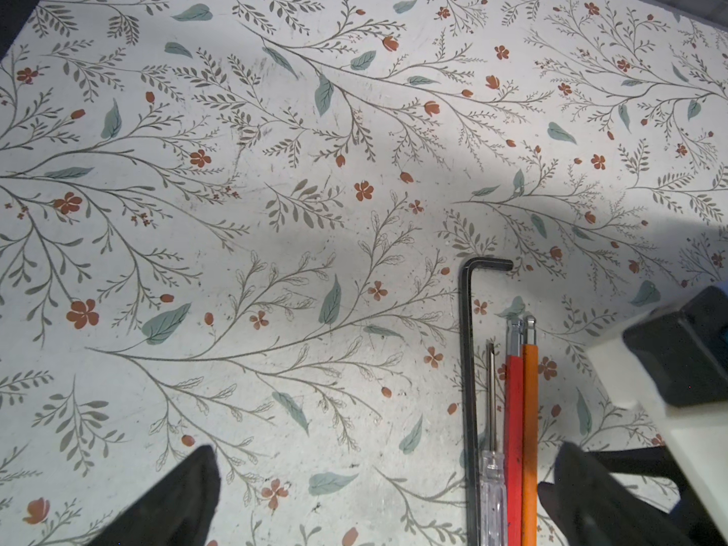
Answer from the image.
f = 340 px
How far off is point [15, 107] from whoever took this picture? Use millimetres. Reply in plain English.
Looking through the camera, point [15, 107] is about 266 mm away.

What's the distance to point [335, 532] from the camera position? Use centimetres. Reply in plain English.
Point [335, 532] lies at roughly 21.9 cm from the camera.

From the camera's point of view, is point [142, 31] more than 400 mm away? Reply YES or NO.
NO.

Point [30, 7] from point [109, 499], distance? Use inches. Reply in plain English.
In the real scene, point [30, 7] and point [109, 499] are separated by 15.9 in, point to point.

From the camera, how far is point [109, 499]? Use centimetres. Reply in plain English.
Point [109, 499] appears at a camera distance of 21.2 cm.

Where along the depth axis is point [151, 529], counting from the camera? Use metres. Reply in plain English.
Point [151, 529] sits 0.072 m from the camera.

